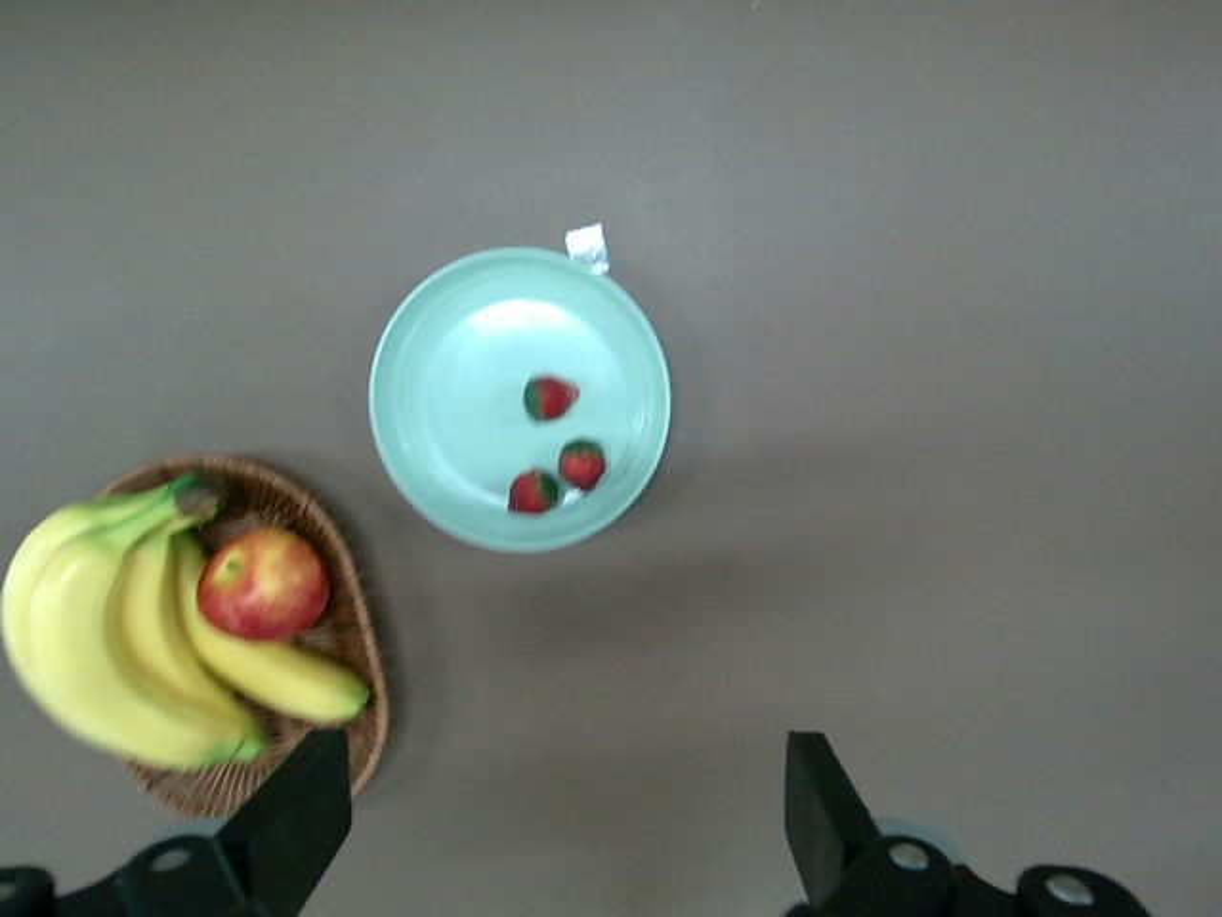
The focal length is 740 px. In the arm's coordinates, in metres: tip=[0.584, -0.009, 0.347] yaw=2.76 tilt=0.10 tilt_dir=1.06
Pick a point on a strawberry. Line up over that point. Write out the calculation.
Strawberry: at (583, 463)
Spot straight below the gripper: (608, 464)
Offset right in the image ≈ -0.016 m
Offset up in the image ≈ 0.003 m
Image right, in the arm's axes = (cos(yaw), sin(yaw)) = (cos(2.76), sin(2.76)) = (-0.928, 0.372)
Image up, in the arm's axes = (-sin(yaw), cos(yaw)) = (-0.372, -0.928)
Move = offset right · image right + offset up · image up = -0.016 · (-0.928, 0.372) + 0.003 · (-0.372, -0.928) = (0.014, -0.009) m
Target = tip + move = (0.584, -0.009) + (0.014, -0.009) = (0.598, -0.018) m
Length of the move = √(0.014² + (-0.009)²) = 0.017 m
Lined up before the move (within 0.02 m)? 0.017 < 0.02, so yes
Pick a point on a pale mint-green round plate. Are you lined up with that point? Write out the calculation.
Pale mint-green round plate: at (503, 316)
Spot straight below the gripper: (608, 464)
Offset right in the image ≈ -0.068 m
Offset up in the image ≈ 0.101 m
Image right, in the arm's axes = (cos(yaw), sin(yaw)) = (cos(2.76), sin(2.76)) = (-0.928, 0.372)
Image up, in the arm's axes = (-sin(yaw), cos(yaw)) = (-0.372, -0.928)
Move = offset right · image right + offset up · image up = -0.068 · (-0.928, 0.372) + 0.101 · (-0.372, -0.928) = (0.026, -0.119) m
Target = tip + move = (0.584, -0.009) + (0.026, -0.119) = (0.610, -0.128) m
Length of the move = √(0.026² + (-0.119)²) = 0.122 m
Lined up (within 0.02 m)? 0.122 ≥ 0.02, so no
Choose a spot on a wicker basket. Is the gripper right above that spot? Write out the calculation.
Wicker basket: at (260, 495)
Spot straight below the gripper: (608, 464)
Offset right in the image ≈ -0.240 m
Offset up in the image ≈ -0.015 m
Image right, in the arm's axes = (cos(yaw), sin(yaw)) = (cos(2.76), sin(2.76)) = (-0.928, 0.372)
Image up, in the arm's axes = (-sin(yaw), cos(yaw)) = (-0.372, -0.928)
Move = offset right · image right + offset up · image up = -0.240 · (-0.928, 0.372) + (-0.015) · (-0.372, -0.928) = (0.228, -0.075) m
Target = tip + move = (0.584, -0.009) + (0.228, -0.075) = (0.812, -0.084) m
Length of the move = √(0.228² + (-0.075)²) = 0.240 m
Lined up (within 0.02 m)? 0.240 ≥ 0.02, so no
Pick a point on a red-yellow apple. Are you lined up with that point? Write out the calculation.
Red-yellow apple: at (264, 587)
Spot straight below the gripper: (608, 464)
Offset right in the image ≈ -0.215 m
Offset up in the image ≈ -0.061 m
Image right, in the arm's axes = (cos(yaw), sin(yaw)) = (cos(2.76), sin(2.76)) = (-0.928, 0.372)
Image up, in the arm's axes = (-sin(yaw), cos(yaw)) = (-0.372, -0.928)
Move = offset right · image right + offset up · image up = -0.215 · (-0.928, 0.372) + (-0.061) · (-0.372, -0.928) = (0.222, -0.023) m
Target = tip + move = (0.584, -0.009) + (0.222, -0.023) = (0.806, -0.032) m
Length of the move = √(0.222² + (-0.023)²) = 0.223 m
Lined up (within 0.02 m)? 0.223 ≥ 0.02, so no
